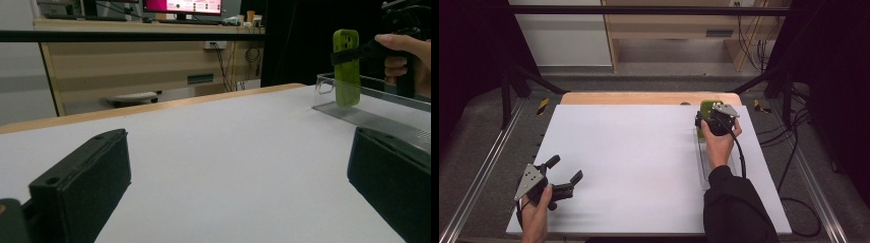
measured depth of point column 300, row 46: 143.7 centimetres.
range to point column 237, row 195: 24.3 centimetres.
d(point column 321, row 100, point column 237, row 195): 33.8 centimetres.
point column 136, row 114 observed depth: 42.8 centimetres.
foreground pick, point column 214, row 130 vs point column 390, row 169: Point column 390, row 169.
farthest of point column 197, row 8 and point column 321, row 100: Point column 197, row 8.
